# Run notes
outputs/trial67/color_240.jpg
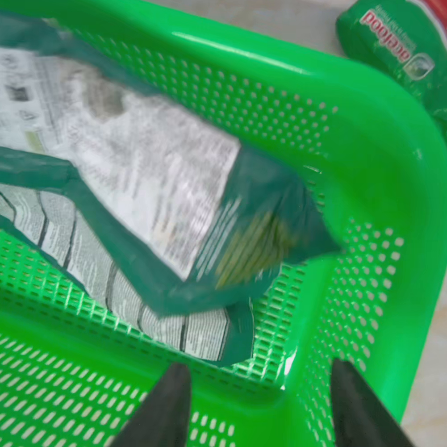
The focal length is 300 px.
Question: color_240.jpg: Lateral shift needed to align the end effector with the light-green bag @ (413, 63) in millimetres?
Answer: right: 104

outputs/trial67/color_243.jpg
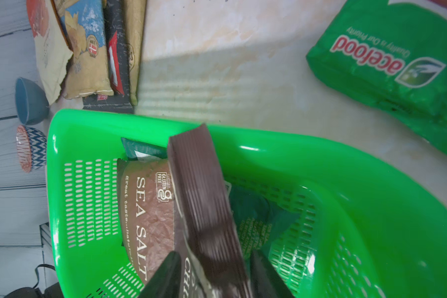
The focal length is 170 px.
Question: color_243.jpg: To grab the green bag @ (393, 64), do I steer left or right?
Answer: right

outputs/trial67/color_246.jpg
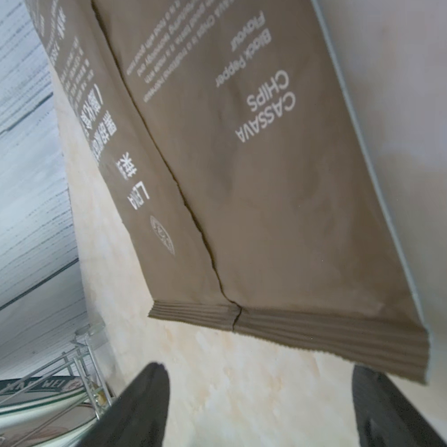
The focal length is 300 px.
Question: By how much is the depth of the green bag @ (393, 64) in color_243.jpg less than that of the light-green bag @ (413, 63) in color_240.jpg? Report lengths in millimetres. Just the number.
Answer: 106

